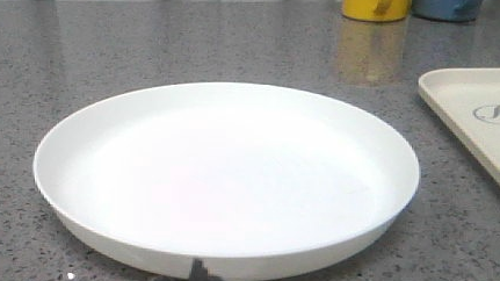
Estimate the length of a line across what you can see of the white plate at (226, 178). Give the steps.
True span ~ 16.6 cm
Edge pixels: (35, 182), (419, 182)
Apparent span = 419 - 35 = 384 px
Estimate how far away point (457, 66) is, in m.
0.451
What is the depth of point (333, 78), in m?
0.434
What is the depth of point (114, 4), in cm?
66.7
